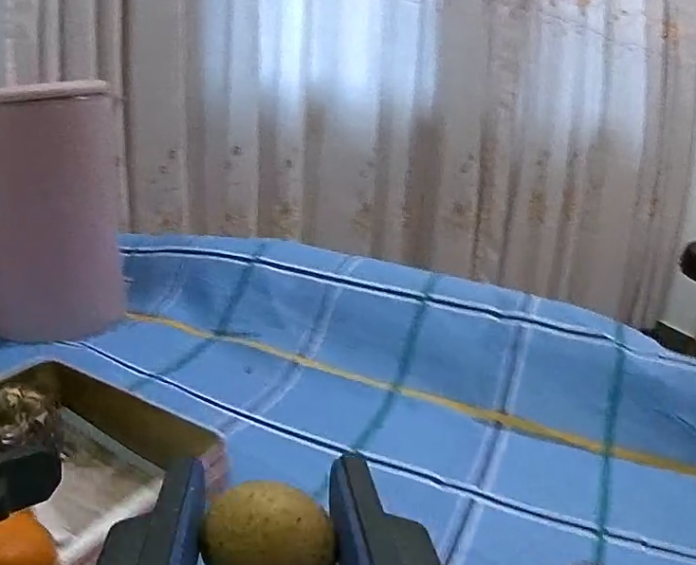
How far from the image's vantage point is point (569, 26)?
1.575m

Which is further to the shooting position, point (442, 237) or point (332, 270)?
point (442, 237)

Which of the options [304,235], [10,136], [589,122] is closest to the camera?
[10,136]

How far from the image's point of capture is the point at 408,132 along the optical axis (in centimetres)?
138.3

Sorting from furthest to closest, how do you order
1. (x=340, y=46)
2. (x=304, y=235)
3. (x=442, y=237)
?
(x=442, y=237) > (x=304, y=235) > (x=340, y=46)

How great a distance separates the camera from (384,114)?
4.350ft

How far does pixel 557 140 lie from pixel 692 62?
3.198 ft

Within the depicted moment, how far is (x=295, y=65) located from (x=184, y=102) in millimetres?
266

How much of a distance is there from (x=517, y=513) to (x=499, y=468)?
0.130 ft

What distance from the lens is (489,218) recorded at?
1549 mm

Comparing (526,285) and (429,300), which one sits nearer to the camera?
(429,300)

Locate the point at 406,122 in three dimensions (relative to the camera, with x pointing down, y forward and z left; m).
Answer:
(-0.385, 1.372, -0.147)

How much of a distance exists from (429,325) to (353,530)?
34.2 centimetres

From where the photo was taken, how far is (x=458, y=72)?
139.2cm

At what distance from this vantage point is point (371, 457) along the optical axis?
0.335 meters

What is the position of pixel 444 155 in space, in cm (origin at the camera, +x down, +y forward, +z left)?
(-31.6, 142.6, -24.5)

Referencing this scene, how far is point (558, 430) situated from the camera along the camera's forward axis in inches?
14.14

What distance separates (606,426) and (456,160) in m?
1.148

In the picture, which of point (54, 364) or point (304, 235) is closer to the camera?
point (54, 364)

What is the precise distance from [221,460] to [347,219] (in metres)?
1.127

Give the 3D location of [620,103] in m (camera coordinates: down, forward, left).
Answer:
(-0.632, 1.831, -0.976)

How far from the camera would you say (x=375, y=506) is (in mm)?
99

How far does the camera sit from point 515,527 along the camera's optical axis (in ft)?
0.925
